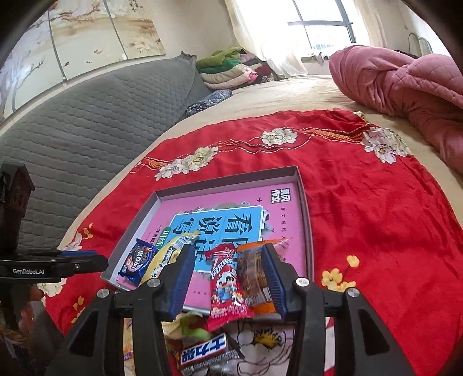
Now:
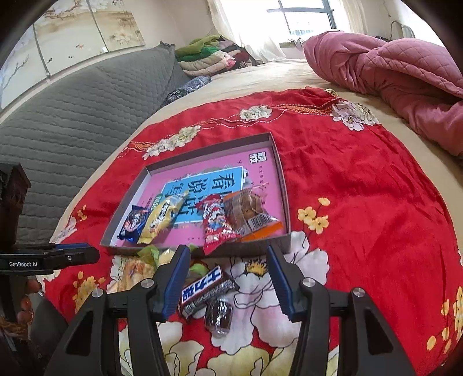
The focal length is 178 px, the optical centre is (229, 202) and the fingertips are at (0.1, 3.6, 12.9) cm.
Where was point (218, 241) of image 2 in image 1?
[224, 316]
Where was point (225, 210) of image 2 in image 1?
[238, 267]
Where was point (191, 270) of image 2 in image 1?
[193, 336]
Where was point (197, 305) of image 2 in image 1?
[196, 369]
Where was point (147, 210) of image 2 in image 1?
[151, 249]
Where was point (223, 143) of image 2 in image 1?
[242, 175]
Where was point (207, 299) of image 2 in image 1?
[208, 366]
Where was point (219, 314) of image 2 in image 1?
out of view
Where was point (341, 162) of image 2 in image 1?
[376, 208]
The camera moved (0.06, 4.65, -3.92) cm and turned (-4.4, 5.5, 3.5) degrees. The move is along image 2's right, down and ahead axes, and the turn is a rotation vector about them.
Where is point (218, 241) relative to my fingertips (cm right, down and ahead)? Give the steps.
In image 1: (224, 316)
Lens distortion: too large to triangulate
Depth: about 16.8 cm
Right of the camera = (x - centre x) * depth / focal length = (218 - 229) * 16.8 / 178 = -1.0 cm
Down from the camera = (y - centre y) * depth / focal length = (241 - 202) * 16.8 / 178 = 3.7 cm
Offset = (right, down, depth) - fingertips = (-1.0, 3.7, 16.8) - (0.1, 3.6, 12.9) = (-1.1, 0.1, 3.9) cm
Between the fingers? no
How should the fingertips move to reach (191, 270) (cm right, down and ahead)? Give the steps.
In image 1: (193, 336)
Lens distortion: too large to triangulate
Depth: about 17.7 cm
Right of the camera: about -4.0 cm
Down from the camera: about 7.2 cm
Offset = (right, down, depth) - fingertips = (-4.0, 7.2, 17.7) - (0.1, 3.6, 12.9) = (-4.1, 3.6, 4.8) cm
Between the fingers? no
